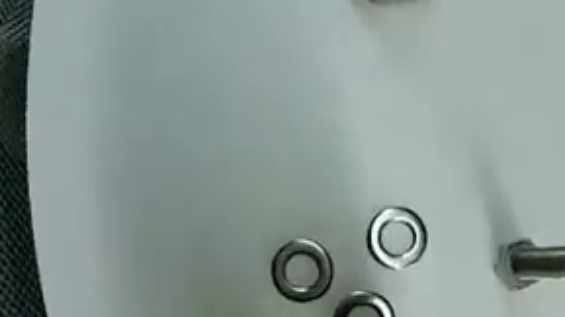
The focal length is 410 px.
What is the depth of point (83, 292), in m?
0.127
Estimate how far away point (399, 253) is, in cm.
12.8
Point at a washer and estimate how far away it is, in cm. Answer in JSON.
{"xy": [390, 216], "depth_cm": 12.9}
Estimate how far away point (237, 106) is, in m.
0.136
